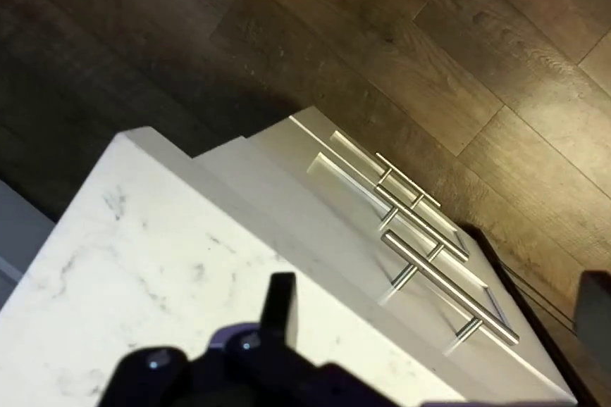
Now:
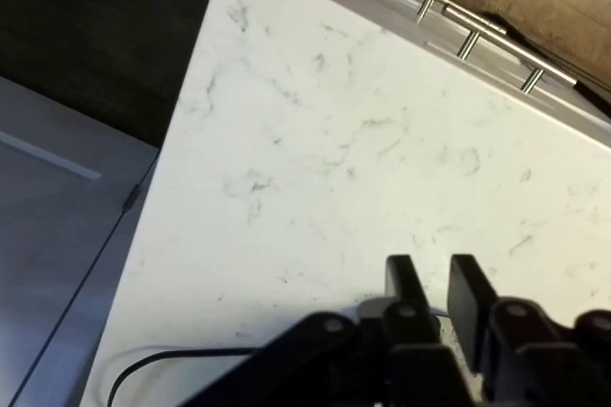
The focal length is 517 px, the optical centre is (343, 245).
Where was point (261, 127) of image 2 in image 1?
[116, 325]
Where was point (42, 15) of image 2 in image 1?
[47, 125]
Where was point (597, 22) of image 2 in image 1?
[575, 259]
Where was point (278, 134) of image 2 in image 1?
[135, 337]
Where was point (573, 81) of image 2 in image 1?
[514, 340]
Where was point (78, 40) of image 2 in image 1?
[74, 154]
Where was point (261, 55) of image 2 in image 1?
[132, 248]
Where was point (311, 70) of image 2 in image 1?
[186, 279]
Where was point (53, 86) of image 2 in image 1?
[33, 189]
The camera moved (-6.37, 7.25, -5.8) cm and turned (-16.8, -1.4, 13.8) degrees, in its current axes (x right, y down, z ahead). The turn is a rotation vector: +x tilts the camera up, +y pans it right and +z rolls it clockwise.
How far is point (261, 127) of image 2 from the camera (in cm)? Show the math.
Match in image 1: (116, 325)
Lens distortion: small
Without the rotation = (116, 325) rotated by (16.8, 1.4, -13.8) degrees = (141, 223)
Shift in x = 141 − 261 = -120 px
Pixels from centre = 141 − 343 = -202 px
Depth = (focal length × move right − pixels from centre × move ahead) ÷ shift = (517 × (-6.37) − (-202) × (-5.8)) ÷ (-120) = (-3293.29 − 1171.6) ÷ (-120) = -4464.89 ÷ (-120) = 37.2 cm
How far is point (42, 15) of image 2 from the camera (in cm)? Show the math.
Match in image 1: (47, 125)
Lens distortion: small
Without the rotation = (47, 125) rotated by (16.8, 1.4, -13.8) degrees = (-5, 37)
Shift in x = -5 − 42 = -47 px
Pixels from centre = -5 − 343 = -348 px
Depth = (focal length × move right − pixels from centre × move ahead) ÷ shift = (517 × (-6.37) − (-348) × (-5.8)) ÷ (-47) = (-3293.29 − 2018.4) ÷ (-47) = -5311.69 ÷ (-47) = 113.0 cm
